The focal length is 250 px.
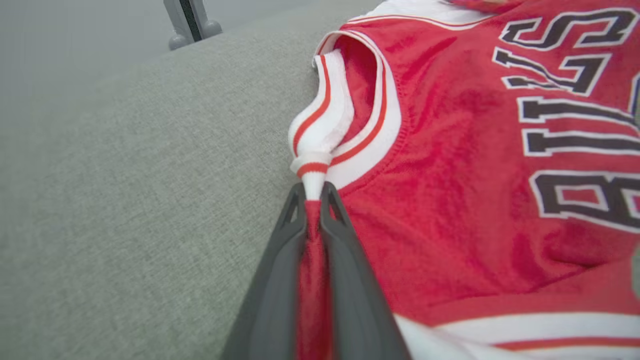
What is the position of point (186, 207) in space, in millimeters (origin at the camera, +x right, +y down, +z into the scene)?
(-75, 9, 136)

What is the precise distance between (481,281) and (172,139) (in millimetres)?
195

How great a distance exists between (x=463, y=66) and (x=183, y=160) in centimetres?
18.7

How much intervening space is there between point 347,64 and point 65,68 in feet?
1.809

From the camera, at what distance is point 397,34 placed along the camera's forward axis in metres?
0.189

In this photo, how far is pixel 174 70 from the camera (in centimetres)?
21.8

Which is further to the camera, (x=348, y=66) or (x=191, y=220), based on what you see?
(x=348, y=66)

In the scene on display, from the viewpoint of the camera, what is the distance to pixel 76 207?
13.8cm

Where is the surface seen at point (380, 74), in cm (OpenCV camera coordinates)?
(3.9, -7.7, 16.3)

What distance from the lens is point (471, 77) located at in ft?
0.472

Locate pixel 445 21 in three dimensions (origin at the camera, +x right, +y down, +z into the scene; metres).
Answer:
(0.111, -0.152, 0.215)

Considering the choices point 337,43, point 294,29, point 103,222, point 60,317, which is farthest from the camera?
point 294,29

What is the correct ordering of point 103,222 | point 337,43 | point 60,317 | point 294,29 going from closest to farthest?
point 60,317, point 103,222, point 337,43, point 294,29

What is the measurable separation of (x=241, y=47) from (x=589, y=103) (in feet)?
0.850

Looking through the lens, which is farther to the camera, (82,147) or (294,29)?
(294,29)

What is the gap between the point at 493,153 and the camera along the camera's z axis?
0.124 meters

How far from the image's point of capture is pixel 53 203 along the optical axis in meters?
0.140

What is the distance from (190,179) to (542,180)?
0.188 meters

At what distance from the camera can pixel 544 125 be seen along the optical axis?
4.66 inches

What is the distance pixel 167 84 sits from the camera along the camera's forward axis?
20.5 centimetres

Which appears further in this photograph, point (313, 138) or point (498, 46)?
point (498, 46)

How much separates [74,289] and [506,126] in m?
0.233

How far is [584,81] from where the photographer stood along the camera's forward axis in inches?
5.39
